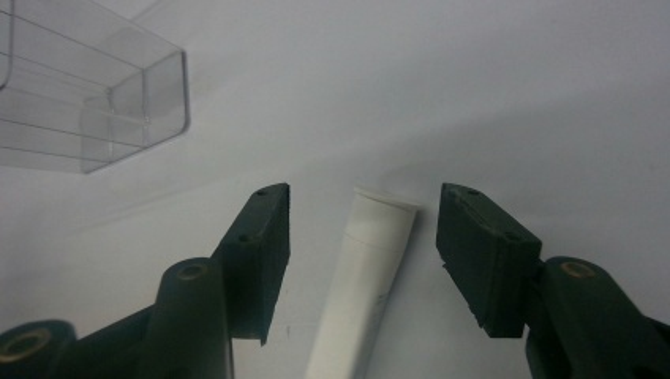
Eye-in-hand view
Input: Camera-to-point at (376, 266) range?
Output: 0.13 m
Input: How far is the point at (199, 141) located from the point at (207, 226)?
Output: 0.05 m
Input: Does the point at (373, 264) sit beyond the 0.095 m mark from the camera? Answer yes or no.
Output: Yes
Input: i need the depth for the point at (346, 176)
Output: 0.16 m
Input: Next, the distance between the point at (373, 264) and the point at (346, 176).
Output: 0.05 m
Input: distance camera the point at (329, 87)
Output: 0.17 m
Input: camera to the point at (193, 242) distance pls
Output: 0.21 m
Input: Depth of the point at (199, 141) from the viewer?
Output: 0.21 m
